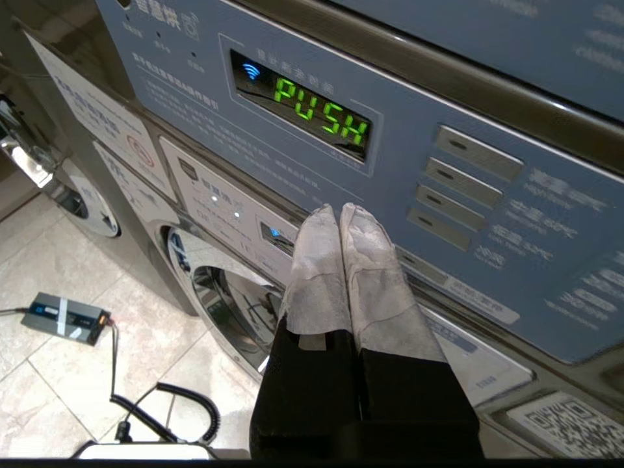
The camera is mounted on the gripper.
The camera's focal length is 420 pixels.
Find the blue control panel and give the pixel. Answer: 535,214
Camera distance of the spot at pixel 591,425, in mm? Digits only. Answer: 220
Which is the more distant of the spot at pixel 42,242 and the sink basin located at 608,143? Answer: Not visible.
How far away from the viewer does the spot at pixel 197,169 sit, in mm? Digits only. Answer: 288
